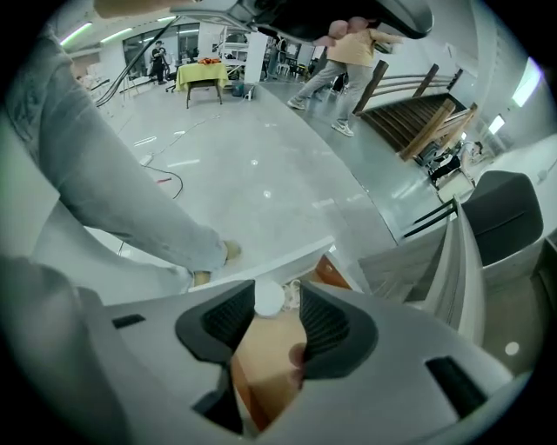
**Question:** Quick one: depth of point 366,162?
A: 0.626 m B: 1.018 m
**Answer:** B

**Question:** Quick one: depth of point 283,246?
A: 0.780 m B: 1.487 m
**Answer:** A

**Question:** Quick one: depth of point 213,135?
A: 0.635 m B: 1.158 m
**Answer:** B

**Question:** Quick one: depth of point 190,140?
A: 1.065 m B: 1.635 m
**Answer:** A

**Question:** Quick one: depth of point 324,145?
A: 0.484 m B: 0.239 m C: 0.981 m
**Answer:** C

**Question:** Quick one: depth of point 374,184?
A: 0.864 m B: 0.439 m C: 0.313 m D: 0.616 m
**Answer:** A

**Question:** Along the viewing direction, how far away is point 276,212?
A: 0.879 m B: 1.310 m
**Answer:** A

**Question:** Find the real distance, not the image one, between point 366,162 and point 190,140.
A: 0.393 m B: 1.724 m C: 0.823 m
**Answer:** B

